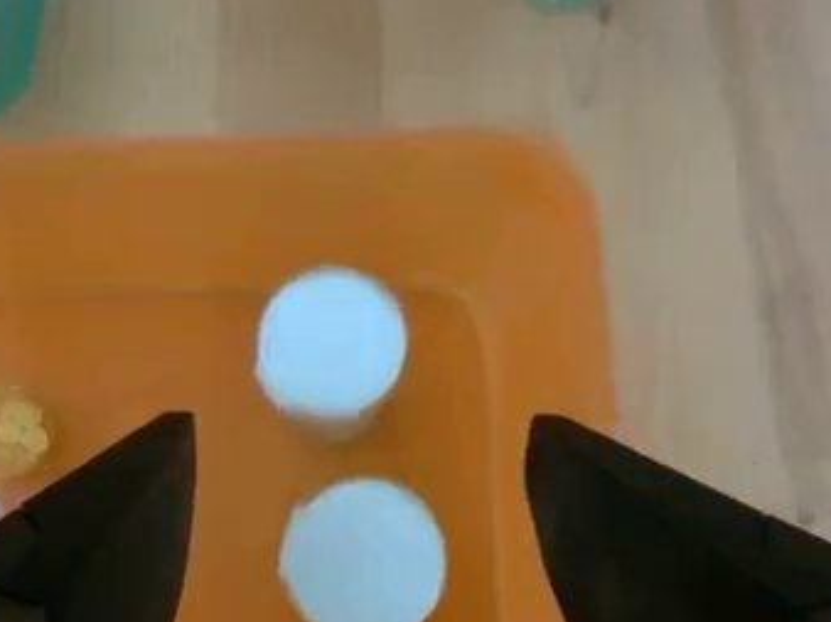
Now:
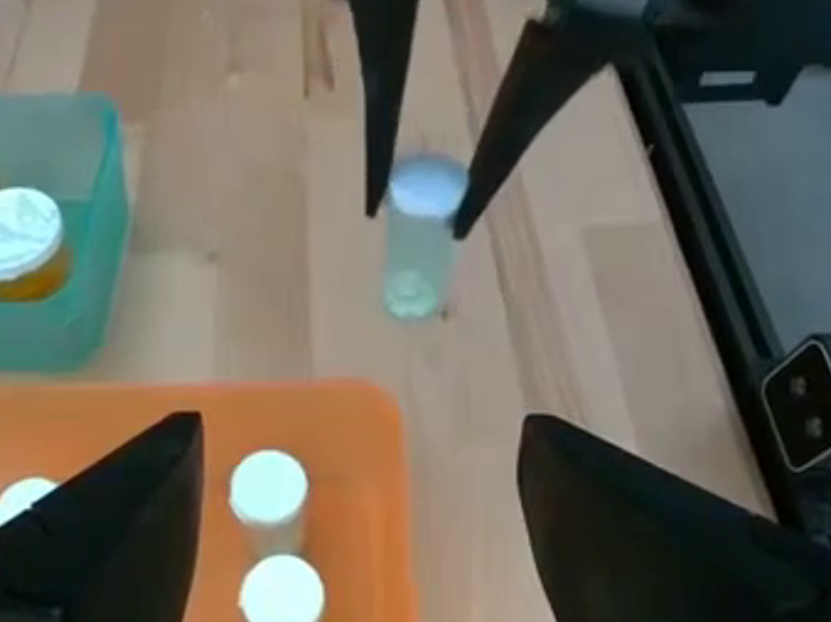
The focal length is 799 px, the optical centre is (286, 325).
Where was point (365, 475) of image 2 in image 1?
[476, 292]
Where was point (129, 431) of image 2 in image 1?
[71, 226]
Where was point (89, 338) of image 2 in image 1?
[7, 60]
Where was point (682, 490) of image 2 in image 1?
on the gripper
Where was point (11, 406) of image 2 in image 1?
out of view
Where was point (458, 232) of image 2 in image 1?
out of view
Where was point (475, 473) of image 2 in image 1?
[660, 287]
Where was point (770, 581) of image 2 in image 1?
on the gripper
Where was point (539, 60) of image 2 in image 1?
moved
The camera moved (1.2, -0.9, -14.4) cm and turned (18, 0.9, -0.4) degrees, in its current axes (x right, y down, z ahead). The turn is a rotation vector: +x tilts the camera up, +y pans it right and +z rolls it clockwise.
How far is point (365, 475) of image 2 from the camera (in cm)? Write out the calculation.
Same point in image 1: (476, 292)
Lens distortion: small
With the camera's turn undone = (476, 292) rotated by (-18, -0.9, 0.4) degrees = (469, 550)
Shift in x = 469 - 365 = 104 px
Pixels from centre = 469 - 286 = 183 px
Depth = (focal length * move right - pixels from centre * move ahead) / shift = (799 * 1.2 - 183 * (-14.4)) / 104 = (958.8 - (-2635.2)) / 104 = 3594 / 104 = 34.6 cm
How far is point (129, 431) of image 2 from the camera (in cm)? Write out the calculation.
Same point in image 1: (71, 226)
Lens distortion: small
With the camera's turn undone = (71, 226) rotated by (-18, -0.9, 0.4) degrees = (55, 478)
Shift in x = 55 - 129 = -74 px
Pixels from centre = 55 - 286 = -231 px
Depth = (focal length * move right - pixels from centre * move ahead) / shift = (799 * 1.2 - (-231) * (-14.4)) / (-74) = (958.8 - 3326.4) / (-74) = -2367.6 / (-74) = 32.0 cm
